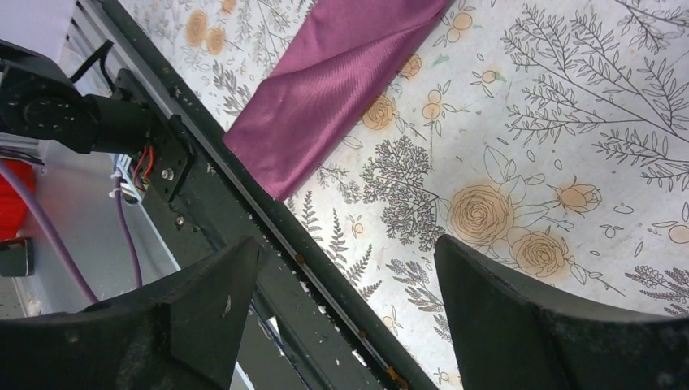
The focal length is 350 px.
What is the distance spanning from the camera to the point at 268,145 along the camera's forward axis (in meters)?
0.296

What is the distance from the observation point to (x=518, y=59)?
0.700 feet

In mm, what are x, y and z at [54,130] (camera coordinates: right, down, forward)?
(-279, -65, 331)

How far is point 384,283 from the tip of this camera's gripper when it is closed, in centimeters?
12.5

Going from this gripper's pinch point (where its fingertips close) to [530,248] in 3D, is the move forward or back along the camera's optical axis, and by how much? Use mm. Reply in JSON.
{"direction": "forward", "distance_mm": 61}

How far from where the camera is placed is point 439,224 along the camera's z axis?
0.240 meters

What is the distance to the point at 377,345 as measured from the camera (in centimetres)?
27.3

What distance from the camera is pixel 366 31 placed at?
253mm

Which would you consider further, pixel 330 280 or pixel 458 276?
pixel 330 280

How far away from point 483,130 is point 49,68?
1.280 ft

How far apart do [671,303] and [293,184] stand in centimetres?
24.8

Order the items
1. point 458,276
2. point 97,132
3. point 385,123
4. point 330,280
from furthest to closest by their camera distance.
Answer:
1. point 97,132
2. point 330,280
3. point 385,123
4. point 458,276

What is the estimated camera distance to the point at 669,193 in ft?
0.579

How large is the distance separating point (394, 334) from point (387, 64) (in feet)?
0.637

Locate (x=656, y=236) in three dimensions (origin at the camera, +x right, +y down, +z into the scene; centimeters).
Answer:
(15.9, 1.9, 17.9)

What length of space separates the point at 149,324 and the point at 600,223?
21.7cm

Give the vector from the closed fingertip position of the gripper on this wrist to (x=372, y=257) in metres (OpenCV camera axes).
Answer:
(0.020, 0.026, 0.119)

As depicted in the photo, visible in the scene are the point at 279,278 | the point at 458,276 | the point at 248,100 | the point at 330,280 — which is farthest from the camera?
the point at 248,100

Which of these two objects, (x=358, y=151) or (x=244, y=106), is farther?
(x=244, y=106)

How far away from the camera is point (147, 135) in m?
0.405

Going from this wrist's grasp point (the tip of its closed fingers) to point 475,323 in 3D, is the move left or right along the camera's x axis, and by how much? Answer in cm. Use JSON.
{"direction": "right", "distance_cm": 3.8}

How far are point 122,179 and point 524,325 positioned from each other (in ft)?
1.727

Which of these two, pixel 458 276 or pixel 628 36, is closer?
pixel 458 276

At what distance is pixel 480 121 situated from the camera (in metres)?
0.225

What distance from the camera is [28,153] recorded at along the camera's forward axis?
62.7cm

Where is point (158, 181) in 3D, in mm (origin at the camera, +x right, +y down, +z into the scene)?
(-220, -20, 408)

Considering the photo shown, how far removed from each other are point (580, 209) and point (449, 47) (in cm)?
13.1
